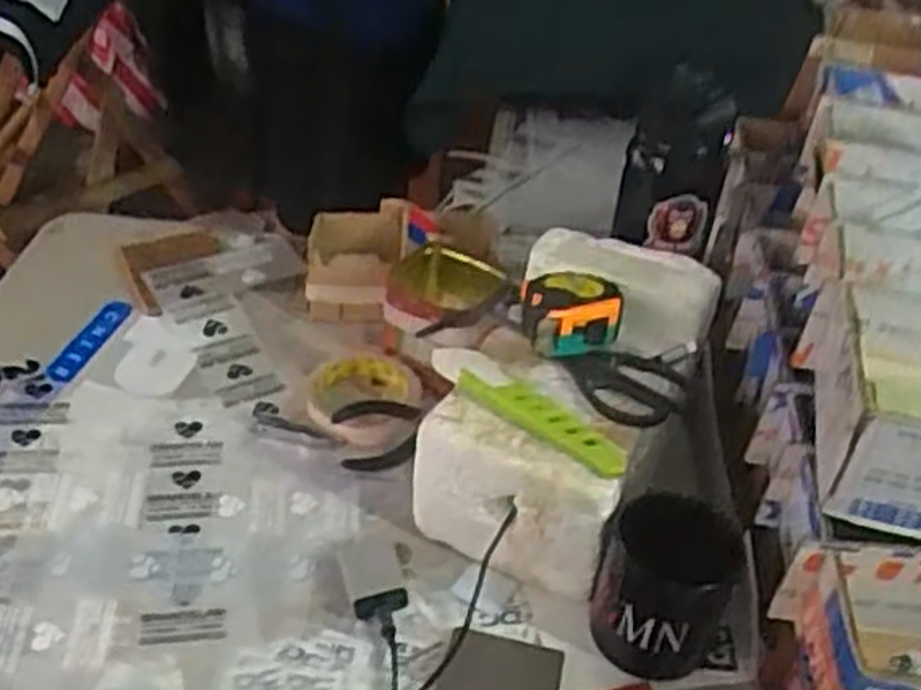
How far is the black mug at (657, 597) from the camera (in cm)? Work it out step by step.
Opposite edges: (667, 492), (667, 681)
Actual span ~ 12.4 cm
Span in pixels = 681 - 492 = 189 px
Focal length ~ 1050 px
Distance = focal length * actual span / span in pixels = 1050 * 12.4 / 189 = 68.9 cm
